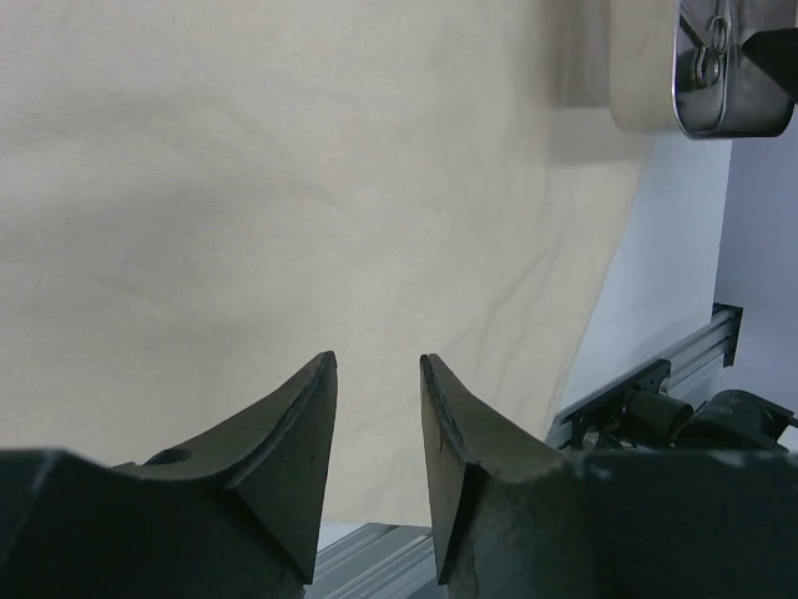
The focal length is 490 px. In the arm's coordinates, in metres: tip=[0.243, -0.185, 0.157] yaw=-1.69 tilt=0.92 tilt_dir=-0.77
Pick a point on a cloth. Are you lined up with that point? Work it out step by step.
Cloth: pixel (251, 186)
Going straight down, the gripper lands at: (226, 295)
Offset right in the image ≈ 0.016 m
Offset up in the image ≈ 0.056 m
Image right, in the arm's axes = (cos(yaw), sin(yaw)) = (cos(-1.69), sin(-1.69)) = (-0.119, -0.993)
Image up, in the arm's axes = (-sin(yaw), cos(yaw)) = (0.993, -0.119)
Move = offset right × image right + offset up × image up = 0.016 × (-0.119, -0.993) + 0.056 × (0.993, -0.119) = (0.054, -0.023) m
Goal = tip + move = (0.243, -0.185) + (0.054, -0.023) = (0.297, -0.208) m
Distance to move = √(0.054² + (-0.023)²) = 0.059 m
Lined up (within 0.02 m)? 0.059 ≥ 0.02, so no
